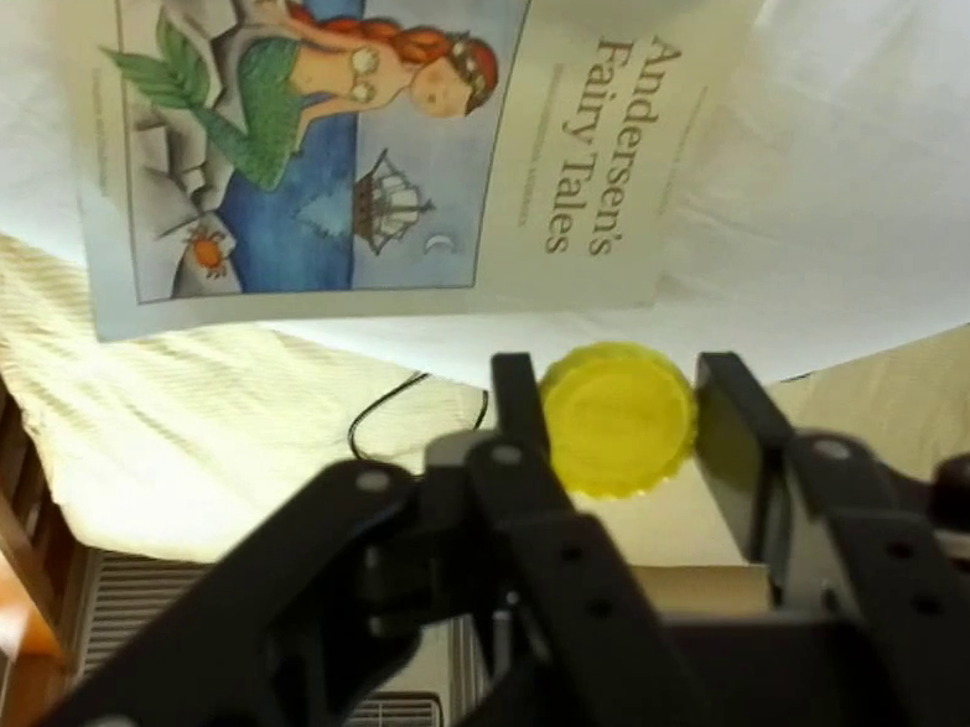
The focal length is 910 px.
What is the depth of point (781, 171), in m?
0.342
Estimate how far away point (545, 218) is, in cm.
31.7
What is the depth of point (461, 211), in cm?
30.5
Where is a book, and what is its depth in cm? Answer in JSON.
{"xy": [577, 280], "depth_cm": 33.5}
